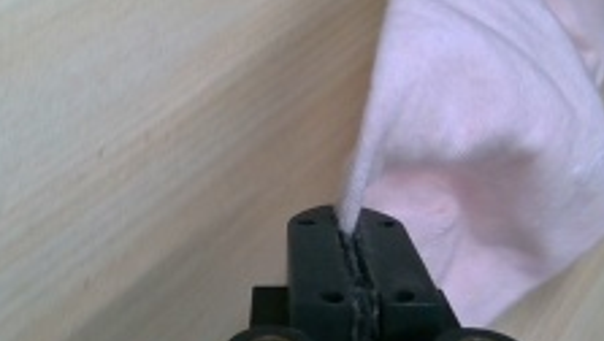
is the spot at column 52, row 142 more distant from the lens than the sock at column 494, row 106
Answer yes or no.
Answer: No
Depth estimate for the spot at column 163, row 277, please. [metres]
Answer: Around 0.121 metres
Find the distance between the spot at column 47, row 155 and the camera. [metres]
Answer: Around 0.123 metres
